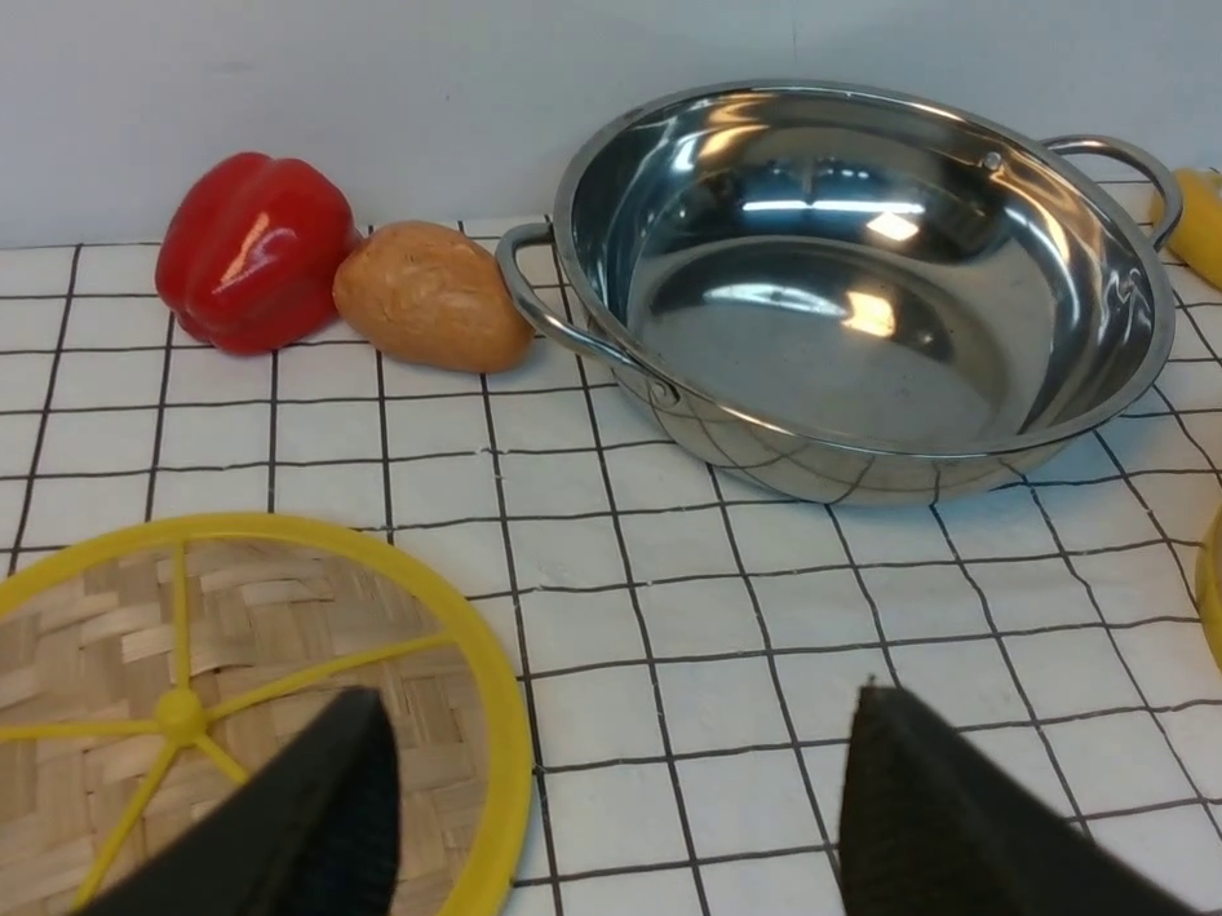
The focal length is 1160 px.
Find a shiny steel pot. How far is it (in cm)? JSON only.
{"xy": [872, 292], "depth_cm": 60.5}
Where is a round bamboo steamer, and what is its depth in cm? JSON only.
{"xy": [103, 695], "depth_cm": 37.7}
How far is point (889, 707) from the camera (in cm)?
11.0
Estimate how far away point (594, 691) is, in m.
0.430
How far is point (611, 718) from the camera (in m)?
0.423
